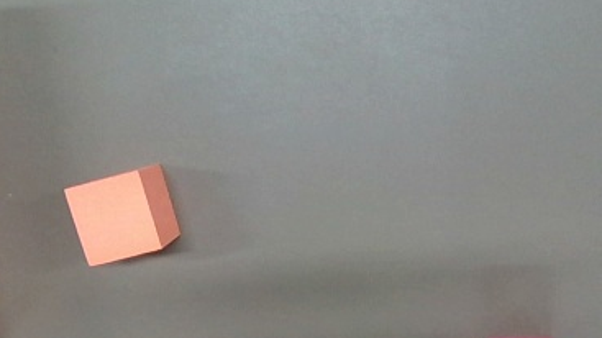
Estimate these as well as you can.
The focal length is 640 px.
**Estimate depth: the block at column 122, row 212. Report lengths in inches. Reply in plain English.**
The range from the camera to the block at column 122, row 212 is 18.9 in.

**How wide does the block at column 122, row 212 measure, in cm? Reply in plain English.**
For the block at column 122, row 212, the width is 7.6 cm.

